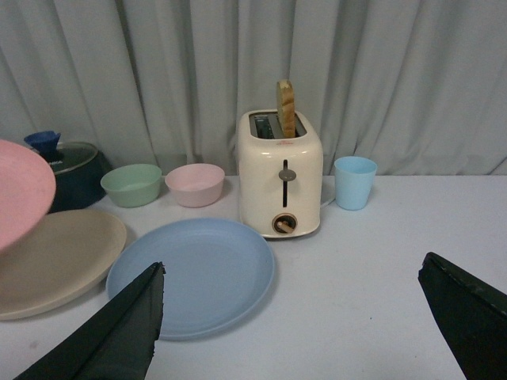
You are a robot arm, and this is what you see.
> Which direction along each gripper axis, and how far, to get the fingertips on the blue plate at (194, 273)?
Left: 9.4 cm; down: 25.7 cm; forward: 25.9 cm
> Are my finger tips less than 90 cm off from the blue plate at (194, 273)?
Yes
